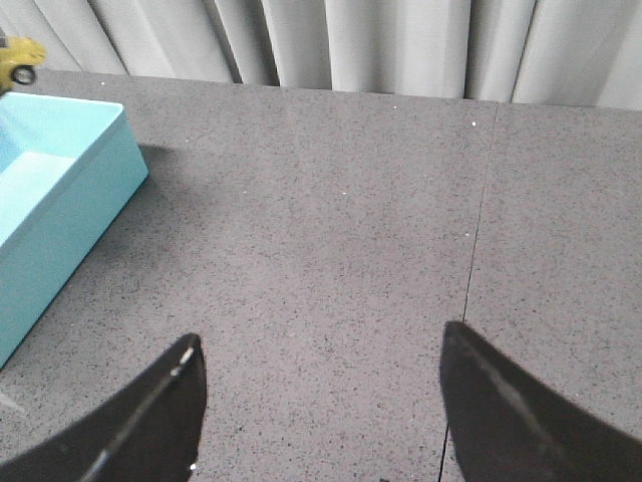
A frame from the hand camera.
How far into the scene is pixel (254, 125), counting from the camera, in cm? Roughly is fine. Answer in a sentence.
From where the picture was taken, pixel (254, 125) is about 69 centimetres away.
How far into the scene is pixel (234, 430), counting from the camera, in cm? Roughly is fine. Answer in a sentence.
From where the picture was taken, pixel (234, 430) is about 42 centimetres away.
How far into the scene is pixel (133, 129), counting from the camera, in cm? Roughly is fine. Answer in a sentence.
From where the picture was taken, pixel (133, 129) is about 72 centimetres away.
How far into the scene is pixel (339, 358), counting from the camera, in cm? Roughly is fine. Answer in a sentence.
From where the picture was taken, pixel (339, 358) is about 45 centimetres away.
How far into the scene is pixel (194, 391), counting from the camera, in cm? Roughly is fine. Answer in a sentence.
From where the picture was taken, pixel (194, 391) is about 10 centimetres away.
